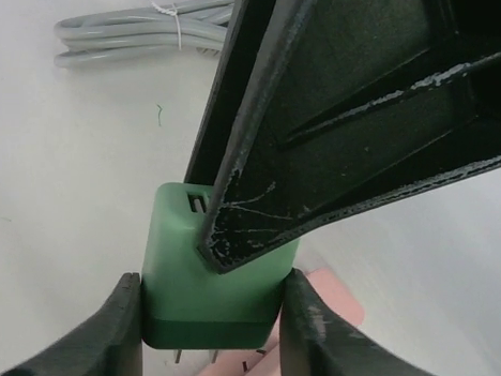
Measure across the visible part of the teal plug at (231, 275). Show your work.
Physical size ≈ 3.8 cm
Edge pixels: (145, 260), (281, 284)
Size in the image = sqrt((281 - 145)^2 + (284 - 260)^2) = 138 px
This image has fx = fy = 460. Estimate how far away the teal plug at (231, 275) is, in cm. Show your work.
Distance from the camera = focal length * physical size / size in the image = 460 * 3.8 / 138 = 12.7 cm
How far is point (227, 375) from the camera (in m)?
0.270
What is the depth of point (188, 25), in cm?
30.0
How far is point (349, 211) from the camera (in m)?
0.111
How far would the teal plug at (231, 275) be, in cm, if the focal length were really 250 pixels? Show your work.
Distance from the camera = focal length * physical size / size in the image = 250 * 3.8 / 138 = 6.9 cm
